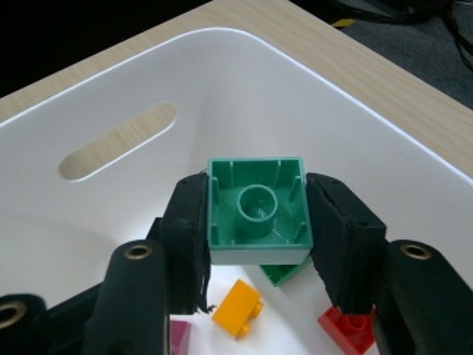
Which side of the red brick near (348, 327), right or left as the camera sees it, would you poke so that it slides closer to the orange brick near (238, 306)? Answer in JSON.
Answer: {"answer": "right"}
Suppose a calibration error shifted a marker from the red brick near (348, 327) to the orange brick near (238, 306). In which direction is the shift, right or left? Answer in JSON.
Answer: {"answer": "left"}
